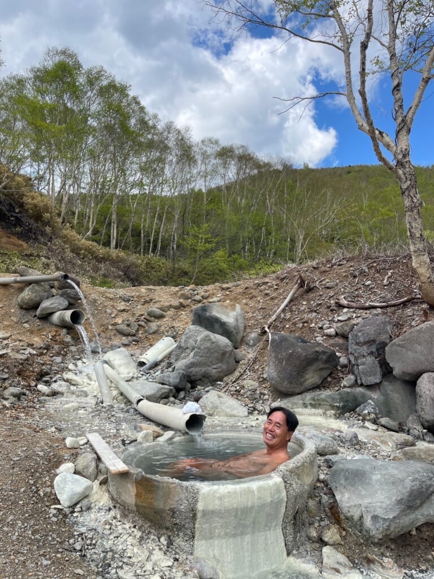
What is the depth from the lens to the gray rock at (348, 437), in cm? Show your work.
Edge pixels: (338, 437), (358, 437)
Physical span across the line of sight ≈ 20.3 cm
Apparent span = 358 - 338 = 20 px
Focal length ≈ 390 px
Depth = focal length × physical span / apparent span = 390 × 20.3 / 20 = 395.9 cm
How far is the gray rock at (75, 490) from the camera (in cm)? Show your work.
Edge pixels: (53, 486), (93, 486)
Physical span across the line of sight ≈ 29.0 cm
Apparent span = 93 - 53 = 40 px
Depth = focal length × physical span / apparent span = 390 × 29.0 / 40 = 282.8 cm
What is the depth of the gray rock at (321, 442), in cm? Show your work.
Edge pixels: (303, 434), (338, 453)
Physical span across the line of sight ≈ 36.1 cm
Apparent span = √((338 - 303)² + (453 - 434)²) = 40 px
Depth = focal length × physical span / apparent span = 390 × 36.1 / 40 = 352.0 cm
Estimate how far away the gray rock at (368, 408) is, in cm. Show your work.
Edge pixels: (355, 410), (378, 410)
Physical span across the line of sight ≈ 28.4 cm
Apparent span = 378 - 355 = 23 px
Depth = focal length × physical span / apparent span = 390 × 28.4 / 23 = 481.6 cm
